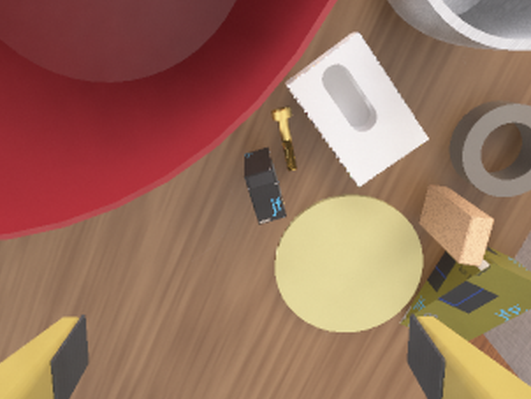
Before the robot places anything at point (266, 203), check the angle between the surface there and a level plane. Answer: 0 deg.
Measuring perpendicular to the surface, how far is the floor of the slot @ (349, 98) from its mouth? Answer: 1.7 centimetres.
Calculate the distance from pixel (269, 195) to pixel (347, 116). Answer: 7.7 centimetres.
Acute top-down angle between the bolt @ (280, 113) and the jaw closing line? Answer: 78 deg.
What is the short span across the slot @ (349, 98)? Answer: 1.5 centimetres.
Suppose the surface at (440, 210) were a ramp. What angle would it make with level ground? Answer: 90 deg.
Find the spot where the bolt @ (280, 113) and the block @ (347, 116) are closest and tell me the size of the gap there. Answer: 0.5 centimetres.
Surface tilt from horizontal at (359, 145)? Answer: 0 deg.
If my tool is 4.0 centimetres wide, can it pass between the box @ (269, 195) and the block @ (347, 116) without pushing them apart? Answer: No.
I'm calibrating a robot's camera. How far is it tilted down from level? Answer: 73 deg.
